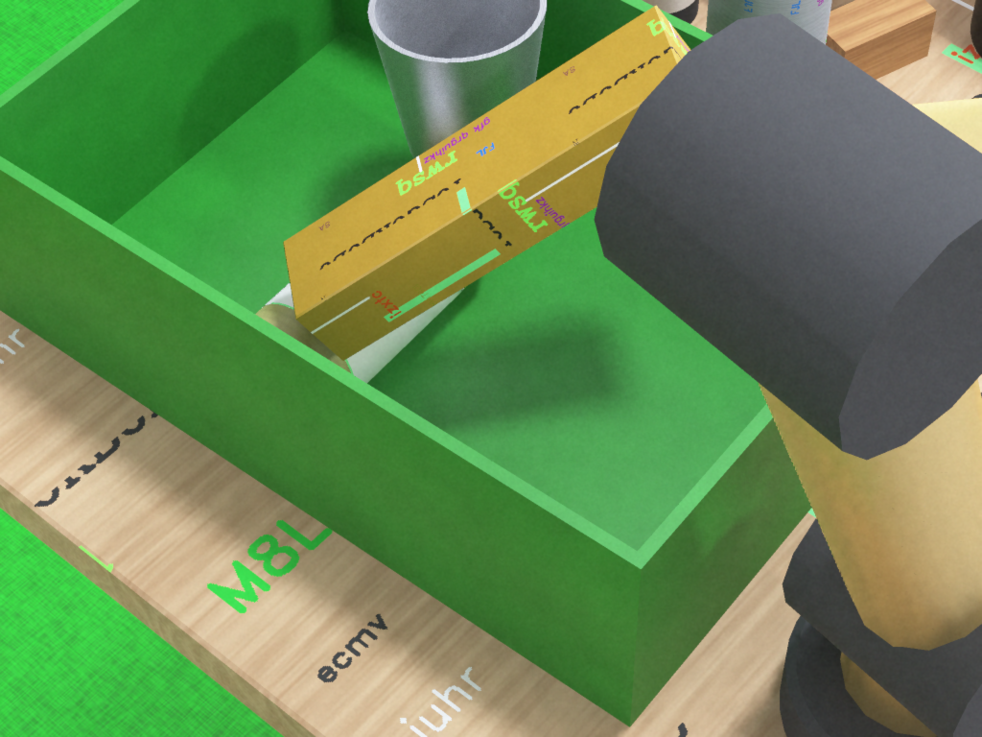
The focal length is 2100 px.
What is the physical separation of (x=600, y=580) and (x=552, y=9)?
332 millimetres

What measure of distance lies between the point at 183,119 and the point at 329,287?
214mm

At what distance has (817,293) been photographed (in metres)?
0.503

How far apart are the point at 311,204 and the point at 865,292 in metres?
0.603

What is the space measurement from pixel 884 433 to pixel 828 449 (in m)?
0.068

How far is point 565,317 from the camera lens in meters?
1.017

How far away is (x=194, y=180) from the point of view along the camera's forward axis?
1.079 metres

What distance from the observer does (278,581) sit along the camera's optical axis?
928 mm

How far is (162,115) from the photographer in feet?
3.447

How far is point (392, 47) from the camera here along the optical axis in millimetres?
944

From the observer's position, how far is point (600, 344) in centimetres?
100.6

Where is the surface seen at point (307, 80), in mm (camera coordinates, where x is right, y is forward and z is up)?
(-99, 1124, 155)

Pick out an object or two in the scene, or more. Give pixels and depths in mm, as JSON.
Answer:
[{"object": "block", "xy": [881, 34], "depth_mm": 1096}]

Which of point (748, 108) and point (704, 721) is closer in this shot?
point (748, 108)

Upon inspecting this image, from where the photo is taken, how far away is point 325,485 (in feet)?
3.011

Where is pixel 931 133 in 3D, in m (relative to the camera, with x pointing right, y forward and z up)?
(0.109, 0.518, 0.058)

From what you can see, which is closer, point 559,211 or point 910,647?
point 910,647

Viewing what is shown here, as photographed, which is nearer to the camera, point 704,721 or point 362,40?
point 704,721
